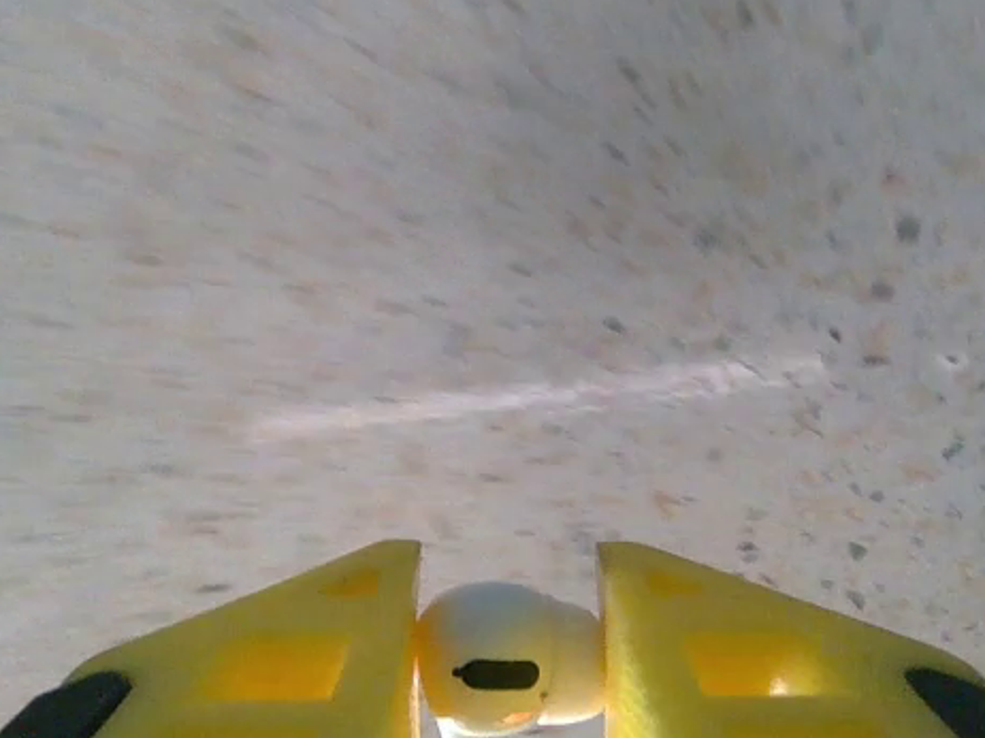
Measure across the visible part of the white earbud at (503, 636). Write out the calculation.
Physical span ≈ 1.5 cm
Edge pixels: (484, 584), (536, 723)
Span in the image = √((536 − 484)² + (723 − 584)²) = 148 px
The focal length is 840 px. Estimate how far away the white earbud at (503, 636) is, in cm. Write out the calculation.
Distance = focal length × physical span ÷ span in the image = 840 × 1.5 ÷ 148 = 8.5 cm
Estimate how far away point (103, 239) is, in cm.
15.0
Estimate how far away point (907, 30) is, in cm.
11.5
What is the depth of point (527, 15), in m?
0.12
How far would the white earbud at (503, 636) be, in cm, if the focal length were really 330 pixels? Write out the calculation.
Distance = focal length × physical span ÷ span in the image = 330 × 1.5 ÷ 148 = 3.3 cm
